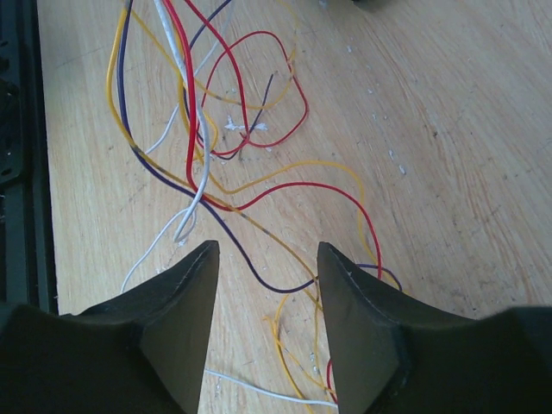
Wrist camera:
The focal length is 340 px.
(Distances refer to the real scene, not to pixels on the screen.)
From the spot at pixel (168,325) to the spot at pixel (75,194) it is 285 mm.
Between the spot at pixel (168,325) and the spot at pixel (75,194), the more distant from the lens is the spot at pixel (75,194).
The Euclidean distance from the spot at pixel (244,111) to the spot at pixel (78,149) measures 170 mm.
The spot at pixel (327,298) lies at a distance from the spot at pixel (144,392) of about 70 mm.
The distance from the camera to the spot at pixel (72,225) is 301 mm.
Measured from the camera, the spot at pixel (244,111) is 310 mm away.
From where the picture was taken, the spot at pixel (78,149) is about 330 mm away.
